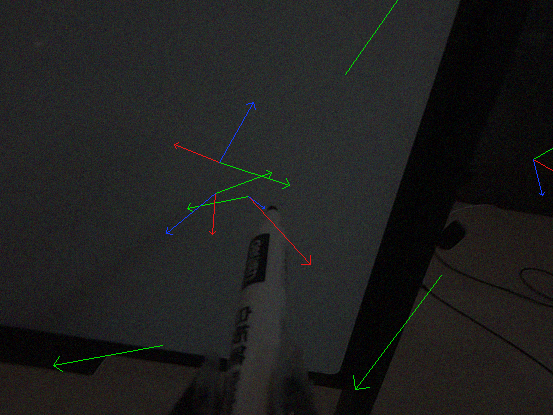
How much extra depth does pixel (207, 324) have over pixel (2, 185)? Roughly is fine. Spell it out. five centimetres
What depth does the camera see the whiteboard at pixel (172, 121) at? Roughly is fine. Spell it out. twenty-nine centimetres
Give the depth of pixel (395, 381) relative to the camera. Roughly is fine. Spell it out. one hundred twenty-seven centimetres
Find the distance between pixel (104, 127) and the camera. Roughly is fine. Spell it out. twenty-nine centimetres
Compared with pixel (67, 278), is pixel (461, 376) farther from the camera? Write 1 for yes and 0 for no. 1
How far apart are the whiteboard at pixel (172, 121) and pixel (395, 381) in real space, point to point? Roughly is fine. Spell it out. one hundred twenty-two centimetres
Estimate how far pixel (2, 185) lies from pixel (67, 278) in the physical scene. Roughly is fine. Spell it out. nine centimetres
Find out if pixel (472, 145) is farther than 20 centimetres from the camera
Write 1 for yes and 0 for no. 1
